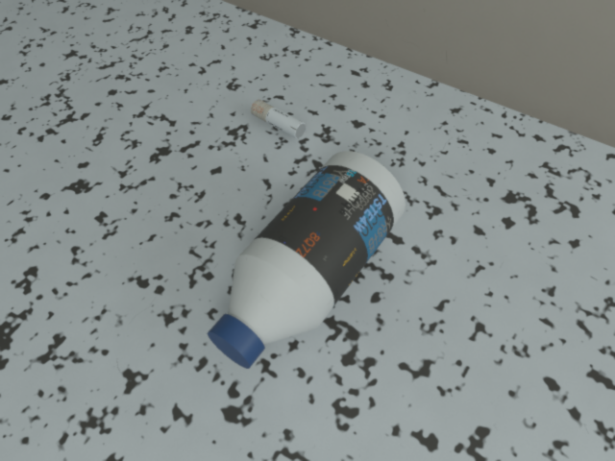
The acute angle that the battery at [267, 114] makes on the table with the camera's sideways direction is 39°.
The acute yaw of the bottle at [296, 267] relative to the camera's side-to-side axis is 55°.
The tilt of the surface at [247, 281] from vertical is 51°.
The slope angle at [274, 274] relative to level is 33°.
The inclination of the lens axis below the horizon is 54°.
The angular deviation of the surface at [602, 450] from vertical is 90°.
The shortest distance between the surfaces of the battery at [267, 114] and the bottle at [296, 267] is 69 millimetres.
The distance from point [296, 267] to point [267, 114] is 190 millimetres.
